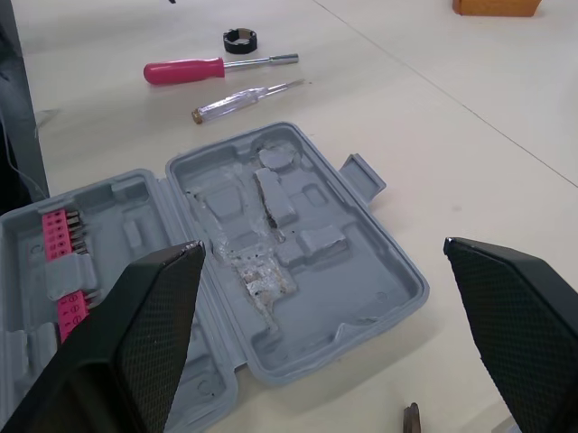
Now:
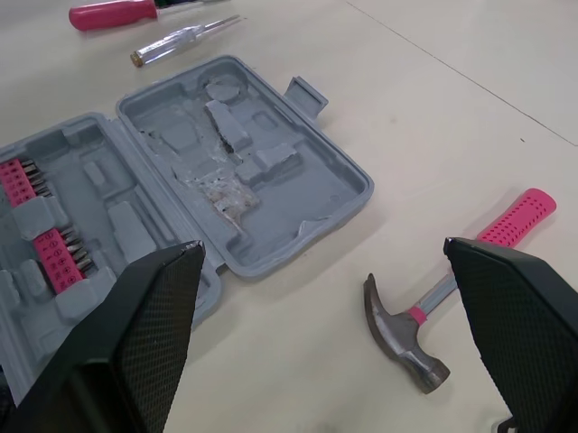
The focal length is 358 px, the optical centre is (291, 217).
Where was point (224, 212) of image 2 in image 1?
[256, 296]
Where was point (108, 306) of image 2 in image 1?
on the gripper
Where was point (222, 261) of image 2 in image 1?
[244, 359]
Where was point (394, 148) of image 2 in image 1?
hidden
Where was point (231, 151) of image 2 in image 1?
[274, 226]
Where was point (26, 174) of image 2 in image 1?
[68, 226]
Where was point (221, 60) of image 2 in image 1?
[278, 126]
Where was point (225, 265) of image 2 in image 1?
[246, 365]
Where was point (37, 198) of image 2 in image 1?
[71, 255]
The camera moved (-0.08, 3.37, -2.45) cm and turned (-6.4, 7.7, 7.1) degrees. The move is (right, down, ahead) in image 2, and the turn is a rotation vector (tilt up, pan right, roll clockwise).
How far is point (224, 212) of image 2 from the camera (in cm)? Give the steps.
Same point in image 1: (256, 296)
Lens distortion: small
Corrected for the turn = (256, 296) rotated by (6.4, -7.7, -7.1) degrees = (215, 263)
Disparity in y = 263 - 212 = 51 px
Pixels from centre = 263 - 217 = 46 px
Depth = (focal length × move down - pixels from centre × move ahead) / disparity = (358 × 3.37 - 46 × (-2.45)) / 51 = (1206.46 - (-112.7)) / 51 = 1319.16 / 51 = 25.9 cm
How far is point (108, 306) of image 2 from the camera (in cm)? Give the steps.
Same point in image 1: it moves with the camera, so can't triangulate
Depth by eye ≈ 6.6 cm
